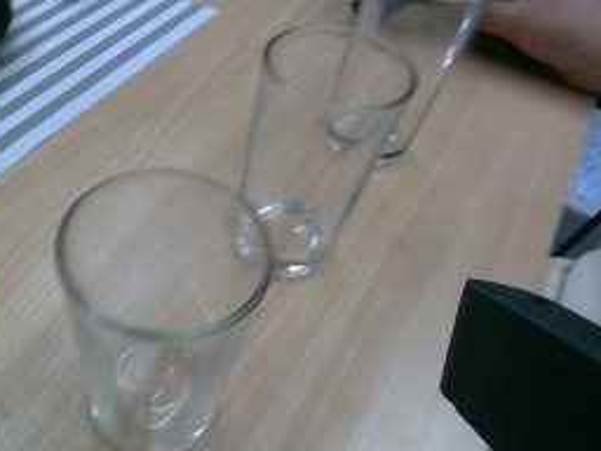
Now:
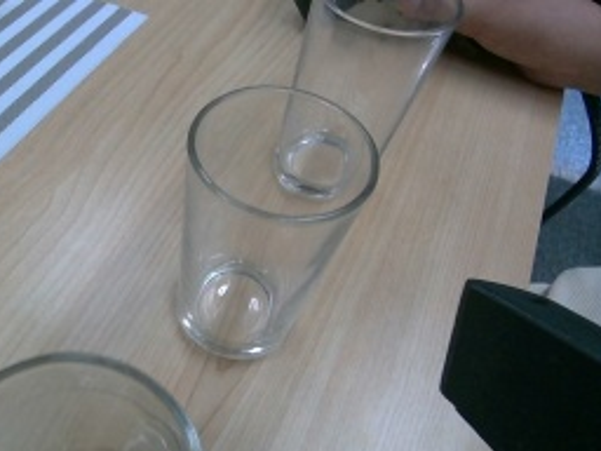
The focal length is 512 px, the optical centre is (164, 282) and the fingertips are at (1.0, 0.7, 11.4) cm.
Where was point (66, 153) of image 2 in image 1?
[143, 109]
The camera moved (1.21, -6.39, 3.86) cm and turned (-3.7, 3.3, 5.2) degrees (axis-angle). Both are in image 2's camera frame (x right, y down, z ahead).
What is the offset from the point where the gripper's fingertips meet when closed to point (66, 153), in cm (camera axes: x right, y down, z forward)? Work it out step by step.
Match in image 1: (143, 109)
Lens distortion: small
Without the rotation = (143, 109) rotated by (3.7, -3.3, -5.2) degrees = (95, 74)
Shift in y = 74 - 153 = -79 px
Pixels from centre = 74 - 282 = -208 px
Depth = (focal length × move down - pixels from centre × move ahead) / shift = (512 × (-6.39) - (-208) × 3.86) / (-79) = (-3271.68 - (-802.88)) / (-79) = -2468.8 / (-79) = 31.3 cm
Right of the camera = (x - centre x) × depth / focal length = (66 - 164) × 31.3 / 512 = -6.0 cm
Down from the camera = (y - centre y) × depth / focal length = (153 - 282) × 31.3 / 512 = -7.9 cm
Offset = (right, down, depth) - fingertips = (-6.0, -7.9, 31.3) - (1.0, 0.7, 11.4) = (-7.0, -8.6, 19.9) cm
Would closing now pinch that exact spot? no
